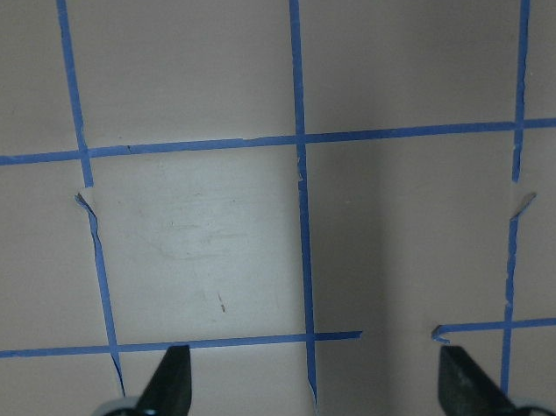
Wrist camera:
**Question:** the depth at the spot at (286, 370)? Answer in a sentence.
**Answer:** The spot at (286, 370) has a depth from the camera of 507 mm.

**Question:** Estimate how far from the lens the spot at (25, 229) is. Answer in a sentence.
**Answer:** From where the picture was taken, the spot at (25, 229) is about 473 mm away.

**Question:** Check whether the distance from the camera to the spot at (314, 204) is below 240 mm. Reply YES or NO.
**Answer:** NO

